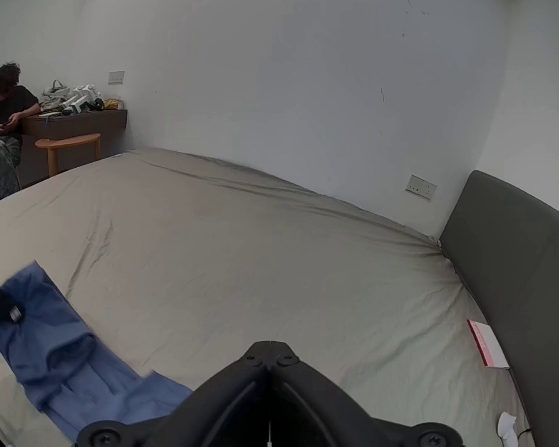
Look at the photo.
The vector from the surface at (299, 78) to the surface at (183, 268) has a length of 111.1 centimeters.
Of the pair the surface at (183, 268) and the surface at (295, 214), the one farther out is the surface at (295, 214).
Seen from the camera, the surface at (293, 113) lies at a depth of 120.7 centimeters.
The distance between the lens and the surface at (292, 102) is 118.6 centimeters.
